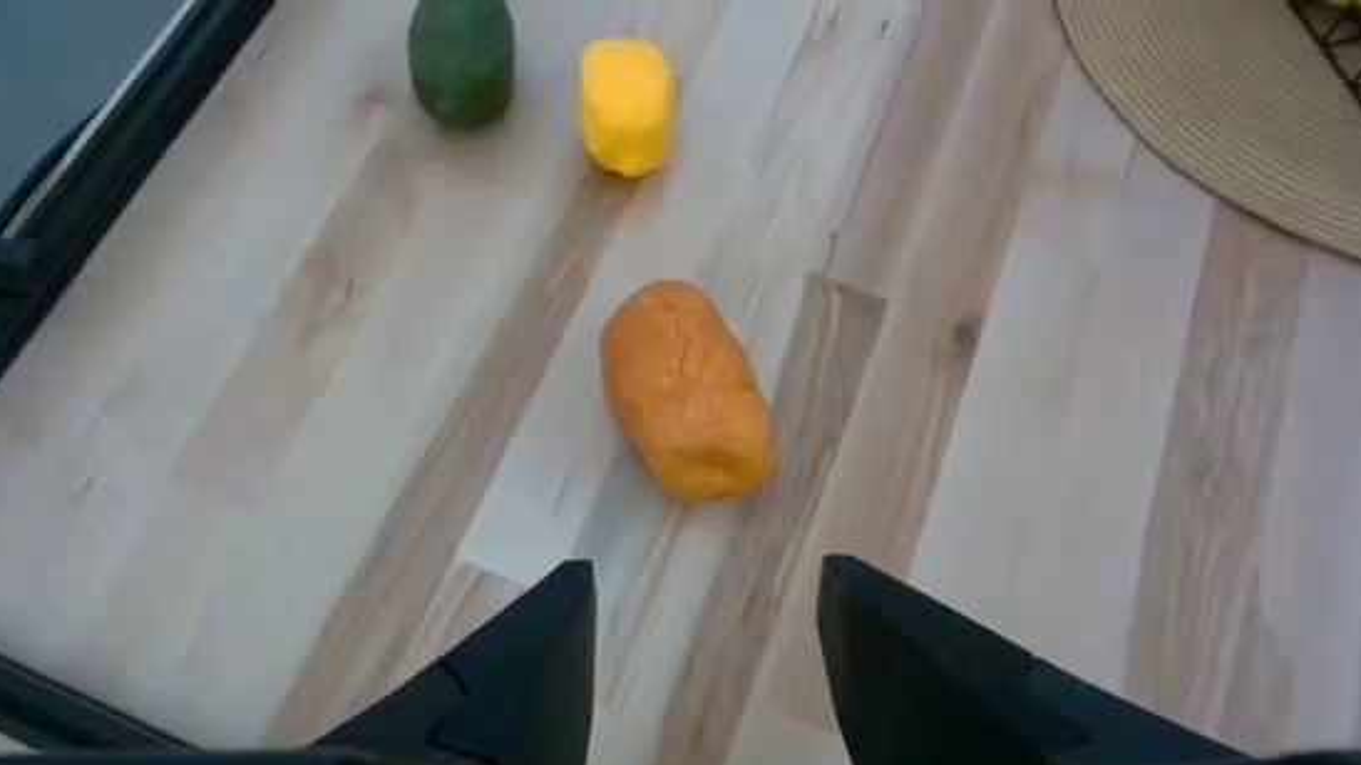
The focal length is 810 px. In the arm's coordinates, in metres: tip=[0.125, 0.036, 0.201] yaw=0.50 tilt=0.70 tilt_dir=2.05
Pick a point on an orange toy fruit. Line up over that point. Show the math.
Orange toy fruit: pixel (686, 401)
Spot straight below the gripper: (650, 697)
Gap right in the picture ≈ 0.013 m
Gap up in the picture ≈ 0.103 m
Picture right, in the arm's axes = (cos(yaw), sin(yaw)) = (cos(0.50), sin(0.50)) = (0.878, 0.479)
Picture up, in the arm's axes = (-sin(yaw), cos(yaw)) = (-0.479, 0.878)
Move = gap right × picture right + gap up × picture up = 0.013 × (0.878, 0.479) + 0.103 × (-0.479, 0.878) = (-0.038, 0.097) m
Target = tip + move = (0.125, 0.036) + (-0.038, 0.097) = (0.087, 0.133) m
Distance to move = √((-0.038)² + 0.097²) = 0.104 m
Already lined up (within 0.02 m)? 0.104 ≥ 0.02, so no
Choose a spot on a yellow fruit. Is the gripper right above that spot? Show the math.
Yellow fruit: pixel (627, 75)
Spot straight below the gripper: (650, 697)
Gap right in the picture ≈ -0.010 m
Gap up in the picture ≈ 0.265 m
Picture right, in the arm's axes = (cos(yaw), sin(yaw)) = (cos(0.50), sin(0.50)) = (0.878, 0.479)
Picture up, in the arm's axes = (-sin(yaw), cos(yaw)) = (-0.479, 0.878)
Move = gap right × picture right + gap up × picture up = -0.010 × (0.878, 0.479) + 0.265 × (-0.479, 0.878) = (-0.136, 0.228) m
Target = tip + move = (0.125, 0.036) + (-0.136, 0.228) = (-0.011, 0.264) m
Distance to move = √((-0.136)² + 0.228²) = 0.265 m
Lined up (within 0.02 m)? 0.265 ≥ 0.02, so no
